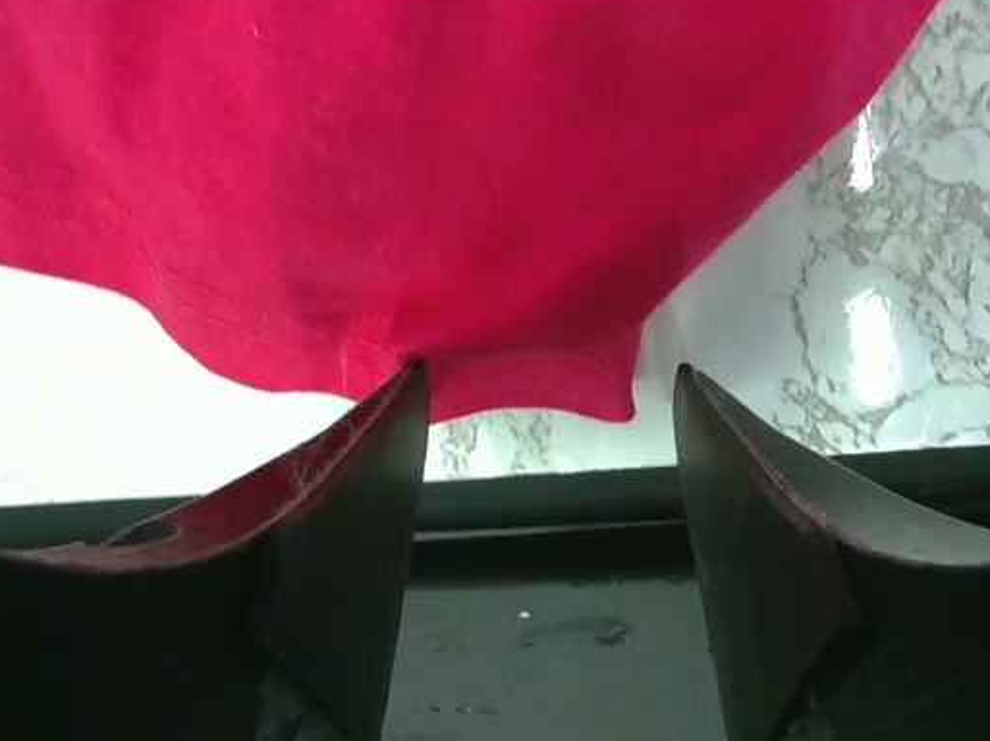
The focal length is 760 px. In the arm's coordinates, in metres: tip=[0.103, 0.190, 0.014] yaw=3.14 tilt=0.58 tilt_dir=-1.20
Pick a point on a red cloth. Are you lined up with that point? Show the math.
Red cloth: at (359, 93)
Going straight down, the gripper lands at: (555, 378)
Offset right in the picture ≈ -0.031 m
Offset up in the picture ≈ 0.057 m
Picture right, in the arm's axes = (cos(yaw), sin(yaw)) = (cos(3.14), sin(3.14)) = (-1.000, 0.002)
Picture up, in the arm's axes = (-sin(yaw), cos(yaw)) = (-0.002, -1.000)
Move = offset right * picture right + offset up * picture up = -0.031 * (-1.000, 0.002) + 0.057 * (-0.002, -1.000) = (0.031, -0.057) m
Goal = tip + move = (0.103, 0.190) + (0.031, -0.057) = (0.134, 0.133) m
Distance to move = sqrt(0.031^2 + (-0.057)^2) = 0.065 m
Lined up (within 0.02 m)? 0.065 >= 0.02, so no
